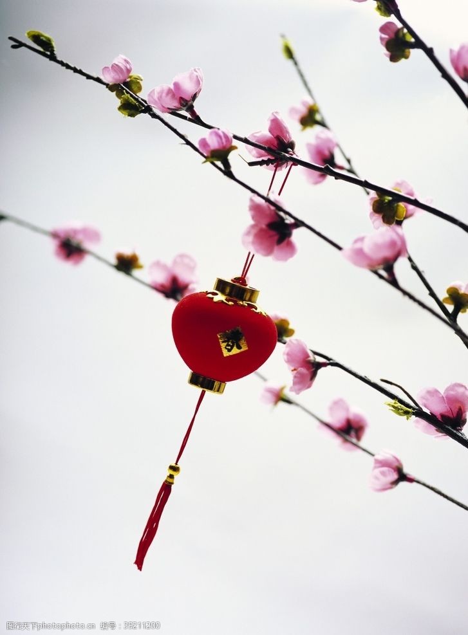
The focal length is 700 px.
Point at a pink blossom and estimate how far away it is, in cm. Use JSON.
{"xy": [377, 248], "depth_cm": 29.7}
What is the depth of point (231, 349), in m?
0.361
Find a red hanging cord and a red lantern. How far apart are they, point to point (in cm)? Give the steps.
Red hanging cord: at (163, 496), depth ≈ 39.5 cm
Red lantern: at (215, 358), depth ≈ 36.4 cm
Gap across the image ≈ 8.5 cm
Depth gap = 39.5 - 36.4 = 3.1 cm
Straight-line distance = √(gap across the image² + depth gap²) = √(8.5² + 3.1²) = 9.0 cm
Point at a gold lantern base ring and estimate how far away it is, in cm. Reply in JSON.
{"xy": [206, 383], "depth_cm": 37.9}
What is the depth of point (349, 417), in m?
0.476
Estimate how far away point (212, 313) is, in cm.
36.0
